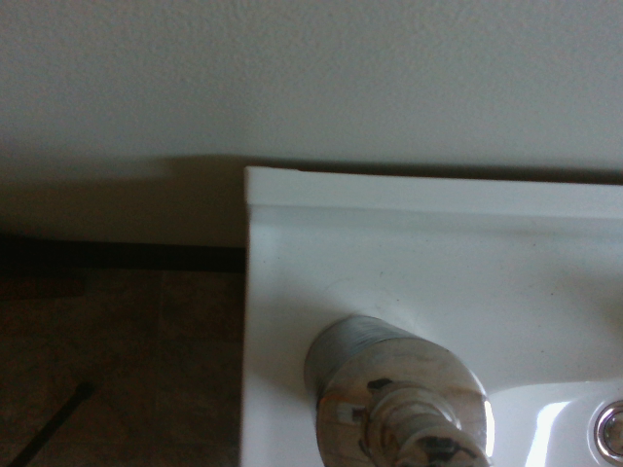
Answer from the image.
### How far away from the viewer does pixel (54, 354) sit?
44.9 inches or so.

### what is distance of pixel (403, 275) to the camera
That's 13.5 inches.

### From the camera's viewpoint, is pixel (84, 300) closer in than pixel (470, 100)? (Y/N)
N

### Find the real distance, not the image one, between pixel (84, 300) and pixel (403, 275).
It comes to 37.4 inches.

